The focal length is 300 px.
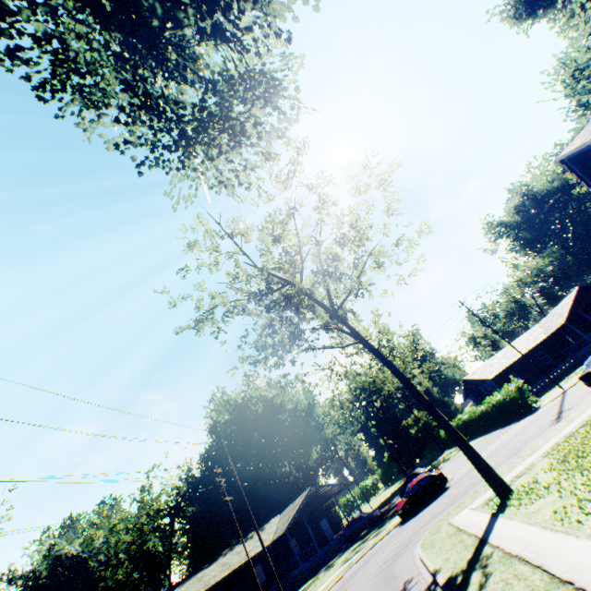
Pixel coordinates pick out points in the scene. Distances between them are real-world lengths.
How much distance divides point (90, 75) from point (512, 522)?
26.4 meters

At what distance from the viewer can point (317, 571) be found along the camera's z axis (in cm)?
3005

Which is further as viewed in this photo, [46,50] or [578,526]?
[46,50]

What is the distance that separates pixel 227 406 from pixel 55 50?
173ft

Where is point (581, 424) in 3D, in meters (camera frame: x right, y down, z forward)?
(14.24, 6.42, 14.73)

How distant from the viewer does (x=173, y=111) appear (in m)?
13.5

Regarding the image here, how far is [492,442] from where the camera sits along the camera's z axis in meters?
27.9

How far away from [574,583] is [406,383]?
10.3 metres

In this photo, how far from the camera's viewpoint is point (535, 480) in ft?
40.0

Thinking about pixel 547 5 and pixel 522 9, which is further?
pixel 522 9

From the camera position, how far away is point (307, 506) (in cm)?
3484

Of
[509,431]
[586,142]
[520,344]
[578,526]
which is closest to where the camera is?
[586,142]

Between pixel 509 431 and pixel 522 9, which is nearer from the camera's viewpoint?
pixel 522 9

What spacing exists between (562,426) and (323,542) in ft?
110

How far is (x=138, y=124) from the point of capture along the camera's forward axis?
13.2 meters

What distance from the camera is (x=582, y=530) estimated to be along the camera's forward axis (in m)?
7.39

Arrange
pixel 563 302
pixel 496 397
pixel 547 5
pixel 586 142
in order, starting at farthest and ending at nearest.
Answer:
pixel 563 302, pixel 496 397, pixel 547 5, pixel 586 142

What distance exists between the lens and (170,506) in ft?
153

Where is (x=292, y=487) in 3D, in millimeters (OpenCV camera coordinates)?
(-543, 32199, 49656)

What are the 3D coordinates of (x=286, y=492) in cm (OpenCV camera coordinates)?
(-146, 3292, 4934)

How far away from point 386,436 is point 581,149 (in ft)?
206

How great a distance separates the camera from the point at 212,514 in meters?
46.3

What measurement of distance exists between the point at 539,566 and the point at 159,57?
21839mm
